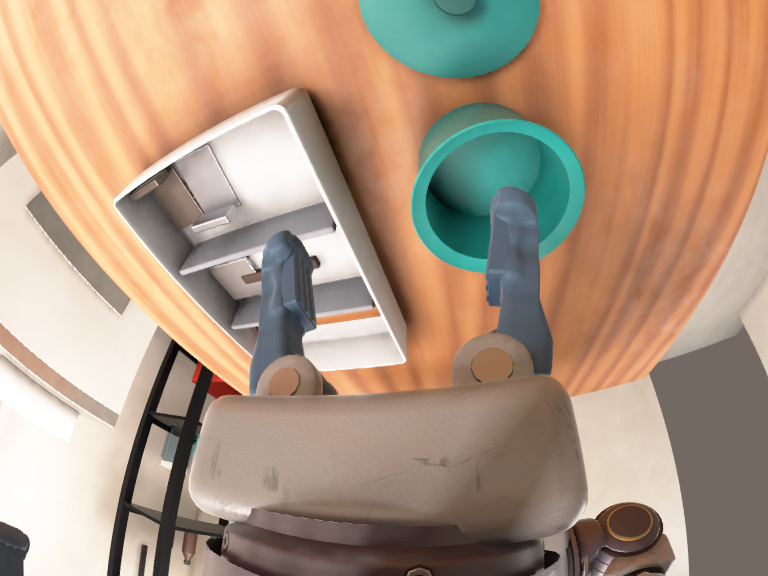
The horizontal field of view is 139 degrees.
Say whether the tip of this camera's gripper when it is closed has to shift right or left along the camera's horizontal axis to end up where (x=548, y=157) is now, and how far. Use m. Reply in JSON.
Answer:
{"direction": "right", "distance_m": 0.110}

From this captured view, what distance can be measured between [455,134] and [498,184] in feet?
0.314

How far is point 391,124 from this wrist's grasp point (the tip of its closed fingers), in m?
0.120

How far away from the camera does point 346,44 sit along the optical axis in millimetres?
158

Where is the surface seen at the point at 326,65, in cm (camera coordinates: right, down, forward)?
(-3.7, -14.4, 16.8)

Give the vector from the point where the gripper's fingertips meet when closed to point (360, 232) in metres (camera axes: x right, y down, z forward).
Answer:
(-0.023, -0.021, 0.127)

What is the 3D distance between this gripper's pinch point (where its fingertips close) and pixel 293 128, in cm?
9.2

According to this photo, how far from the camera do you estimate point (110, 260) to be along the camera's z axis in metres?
0.307

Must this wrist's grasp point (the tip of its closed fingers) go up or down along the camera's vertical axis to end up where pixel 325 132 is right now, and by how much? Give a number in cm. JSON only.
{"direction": "up", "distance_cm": 8.8}

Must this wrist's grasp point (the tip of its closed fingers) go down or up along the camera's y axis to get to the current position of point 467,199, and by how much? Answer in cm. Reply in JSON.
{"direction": "up", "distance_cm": 4.7}

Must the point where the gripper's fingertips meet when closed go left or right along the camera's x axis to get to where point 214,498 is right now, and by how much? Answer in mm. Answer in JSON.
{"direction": "left", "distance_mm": 35}

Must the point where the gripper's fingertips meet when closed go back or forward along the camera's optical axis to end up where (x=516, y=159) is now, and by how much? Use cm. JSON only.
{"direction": "forward", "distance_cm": 8.8}

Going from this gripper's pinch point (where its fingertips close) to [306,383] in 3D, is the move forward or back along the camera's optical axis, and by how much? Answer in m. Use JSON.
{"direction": "back", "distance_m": 0.048}

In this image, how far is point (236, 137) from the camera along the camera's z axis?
0.662ft

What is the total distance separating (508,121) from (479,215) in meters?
0.116

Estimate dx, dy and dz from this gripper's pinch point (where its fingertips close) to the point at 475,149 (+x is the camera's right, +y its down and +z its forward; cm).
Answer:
(6.2, -7.7, 8.6)

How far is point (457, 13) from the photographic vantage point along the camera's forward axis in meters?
0.126

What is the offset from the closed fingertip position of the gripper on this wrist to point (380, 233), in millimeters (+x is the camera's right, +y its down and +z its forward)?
(-7, -24, 152)

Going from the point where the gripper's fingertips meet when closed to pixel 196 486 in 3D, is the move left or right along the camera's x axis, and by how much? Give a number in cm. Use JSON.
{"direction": "left", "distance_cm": 4.0}

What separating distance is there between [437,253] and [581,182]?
105 mm
